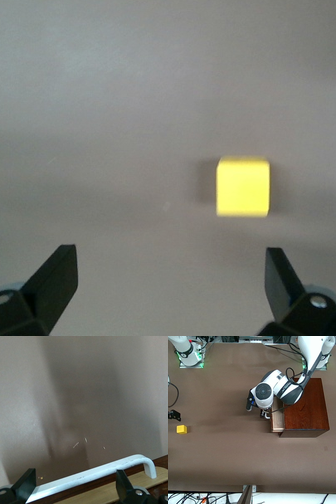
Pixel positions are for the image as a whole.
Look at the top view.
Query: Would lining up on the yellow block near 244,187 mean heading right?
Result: Yes
